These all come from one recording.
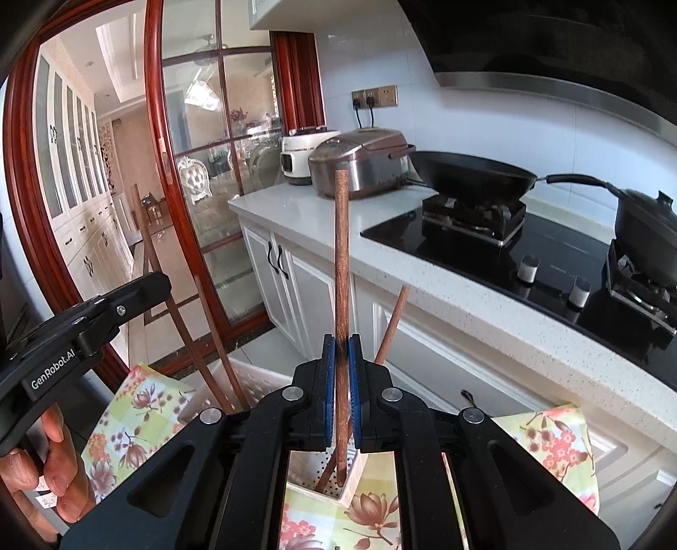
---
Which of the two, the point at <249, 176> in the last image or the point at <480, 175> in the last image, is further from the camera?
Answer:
the point at <249, 176> in the last image
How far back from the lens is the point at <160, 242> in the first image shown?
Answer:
roughly 3.31 metres
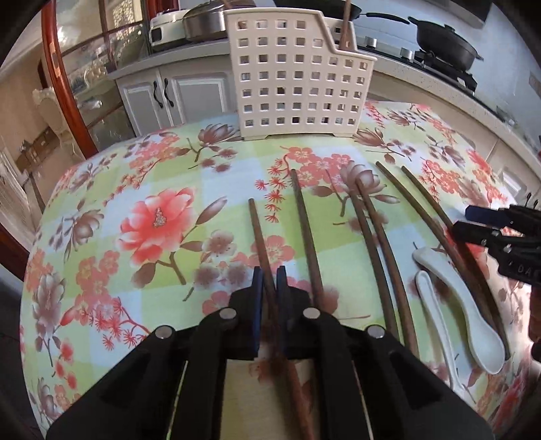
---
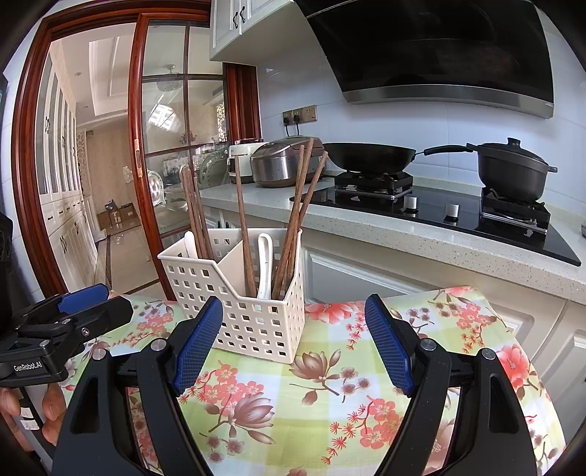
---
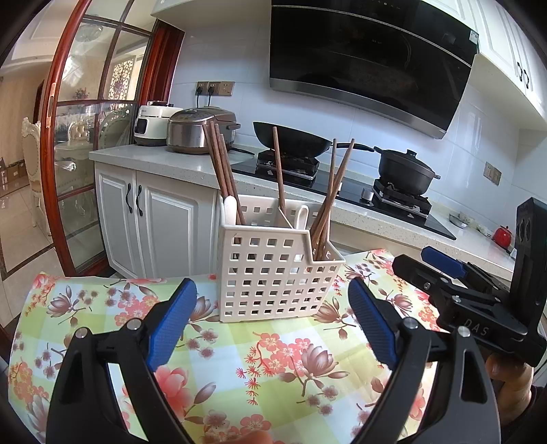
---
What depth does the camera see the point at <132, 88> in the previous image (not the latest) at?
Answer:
roughly 0.78 metres
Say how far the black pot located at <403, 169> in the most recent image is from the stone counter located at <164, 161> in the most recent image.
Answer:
roughly 0.82 metres
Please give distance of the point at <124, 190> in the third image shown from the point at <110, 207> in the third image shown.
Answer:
roughly 0.55 metres
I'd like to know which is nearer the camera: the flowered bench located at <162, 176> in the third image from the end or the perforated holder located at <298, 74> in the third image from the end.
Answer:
the perforated holder
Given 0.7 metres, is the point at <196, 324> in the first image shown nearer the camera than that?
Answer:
no
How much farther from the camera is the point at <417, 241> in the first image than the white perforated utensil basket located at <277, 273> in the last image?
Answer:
0.28 metres
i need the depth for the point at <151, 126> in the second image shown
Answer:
roughly 0.82 metres
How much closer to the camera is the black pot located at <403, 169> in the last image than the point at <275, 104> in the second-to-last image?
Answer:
0.62 metres
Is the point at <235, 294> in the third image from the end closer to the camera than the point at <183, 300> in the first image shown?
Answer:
yes
